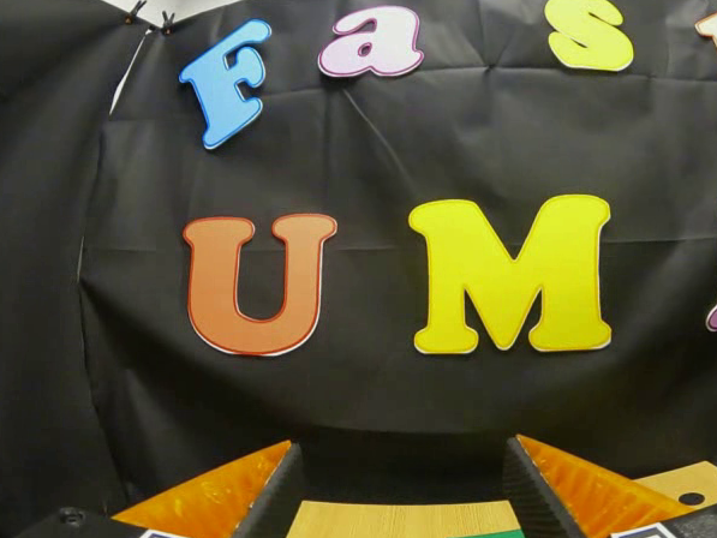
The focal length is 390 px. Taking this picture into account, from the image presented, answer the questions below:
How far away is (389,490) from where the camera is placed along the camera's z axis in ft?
2.041

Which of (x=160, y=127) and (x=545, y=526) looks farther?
(x=160, y=127)

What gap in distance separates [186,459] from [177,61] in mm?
1095

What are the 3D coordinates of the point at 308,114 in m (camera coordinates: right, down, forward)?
(-0.111, -0.358, 0.730)

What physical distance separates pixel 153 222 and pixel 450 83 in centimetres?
68.7

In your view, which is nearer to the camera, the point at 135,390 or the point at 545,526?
the point at 545,526

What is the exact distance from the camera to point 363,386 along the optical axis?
0.639 metres

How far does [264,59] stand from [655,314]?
1.021 metres

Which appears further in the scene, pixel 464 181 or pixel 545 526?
pixel 464 181

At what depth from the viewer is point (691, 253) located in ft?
1.677

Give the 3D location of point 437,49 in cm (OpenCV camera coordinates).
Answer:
(14.5, -50.4, 64.8)

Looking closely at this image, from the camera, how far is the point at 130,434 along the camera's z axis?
70.5 cm

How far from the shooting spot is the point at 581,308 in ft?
1.831

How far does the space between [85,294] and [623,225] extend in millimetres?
1127

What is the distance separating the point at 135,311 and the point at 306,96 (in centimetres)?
63.0

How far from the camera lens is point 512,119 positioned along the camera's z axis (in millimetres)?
597

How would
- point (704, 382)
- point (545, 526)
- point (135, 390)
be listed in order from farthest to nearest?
point (135, 390), point (704, 382), point (545, 526)

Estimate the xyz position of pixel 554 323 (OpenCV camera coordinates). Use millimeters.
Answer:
(320, 103, 568)

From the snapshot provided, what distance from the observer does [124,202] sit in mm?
757

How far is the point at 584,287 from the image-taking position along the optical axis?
1.830 ft

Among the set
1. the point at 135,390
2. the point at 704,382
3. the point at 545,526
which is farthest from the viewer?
the point at 135,390

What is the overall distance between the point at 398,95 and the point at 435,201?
0.259 meters

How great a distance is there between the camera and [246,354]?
68.8cm
